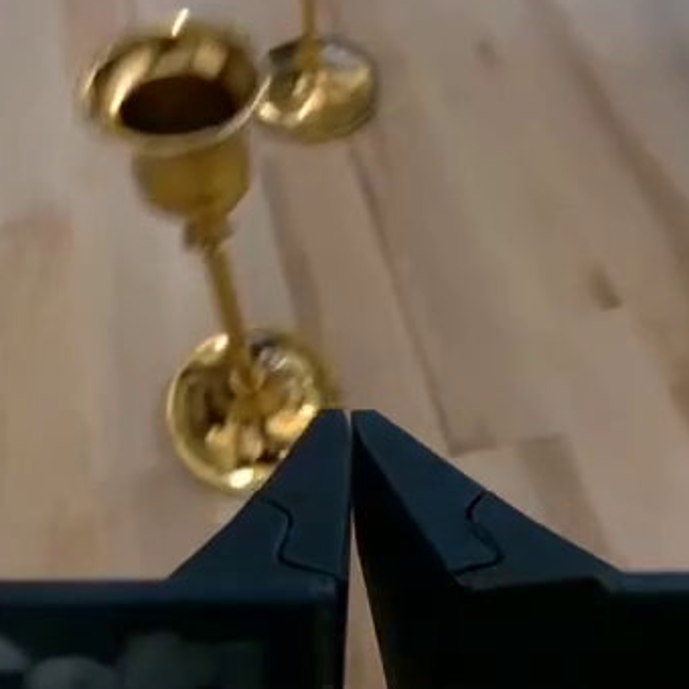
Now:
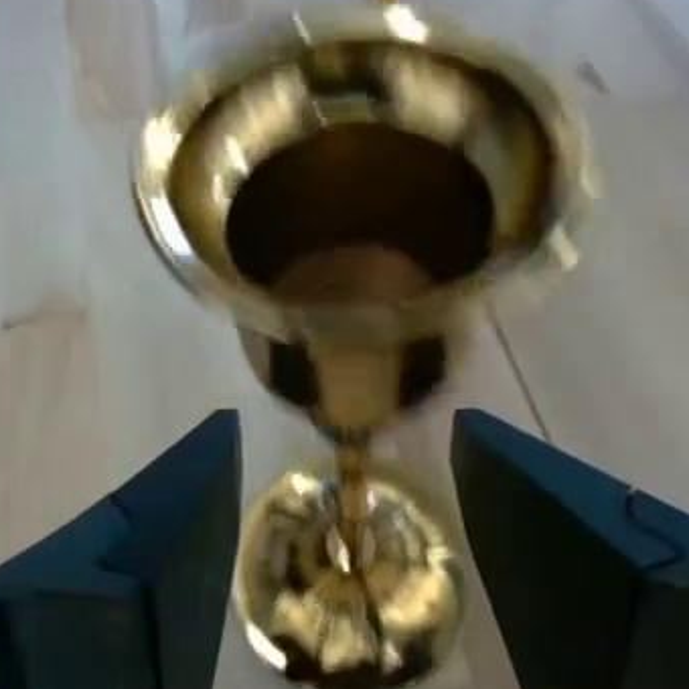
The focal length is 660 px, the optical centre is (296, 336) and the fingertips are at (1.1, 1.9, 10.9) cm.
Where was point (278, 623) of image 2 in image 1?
[208, 449]
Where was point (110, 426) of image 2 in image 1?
[86, 306]
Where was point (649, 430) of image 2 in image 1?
[485, 321]
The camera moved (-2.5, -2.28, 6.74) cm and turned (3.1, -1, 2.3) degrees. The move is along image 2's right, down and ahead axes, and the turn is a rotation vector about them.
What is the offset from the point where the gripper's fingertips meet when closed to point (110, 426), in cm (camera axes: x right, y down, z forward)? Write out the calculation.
Same point in image 1: (86, 306)
Lens distortion: small
Without the rotation = (86, 306) rotated by (-3.1, 1, -2.3) degrees = (98, 350)
Parallax in y = 350 - 426 = -76 px
Pixels from centre = 350 - 336 = 14 px
Depth = (focal length · move down - pixels from centre · move ahead) / parallax = (660 · (-2.28) - 14 · 6.74) / (-76) = (-1504.8 - 94.36) / (-76) = -1599.16 / (-76) = 21.0 cm
Right of the camera = (x - centre x) · depth / focal length = (110 - 296) · 21.0 / 660 = -5.9 cm
Down from the camera = (y - centre y) · depth / focal length = (426 - 336) · 21.0 / 660 = 2.9 cm
Offset = (right, down, depth) - fingertips = (-5.9, 2.9, 21.0) - (1.1, 1.9, 10.9) = (-7.0, 1.0, 10.1) cm
Between the fingers? no
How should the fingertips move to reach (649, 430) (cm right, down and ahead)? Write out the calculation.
Same point in image 1: (485, 321)
Lens distortion: small
Without the rotation = (485, 321) rotated by (-3.1, 1, -2.3) degrees = (497, 349)
Parallax in x = 497 - 649 = -152 px
Pixels from centre = 497 - 296 = 201 px
Depth = (focal length · move right - pixels from centre · move ahead) / parallax = (660 · (-2.5) - 201 · 6.74) / (-152) = (-1650 - 1354.74) / (-152) = -3004.74 / (-152) = 19.8 cm
Right of the camera = (x - centre x) · depth / focal length = (649 - 296) · 19.8 / 660 = 10.6 cm
Down from the camera = (y - centre y) · depth / focal length = (430 - 336) · 19.8 / 660 = 2.8 cm
Offset = (right, down, depth) - fingertips = (10.6, 2.8, 19.8) - (1.1, 1.9, 10.9) = (9.5, 0.9, 8.9) cm
Between the fingers? no
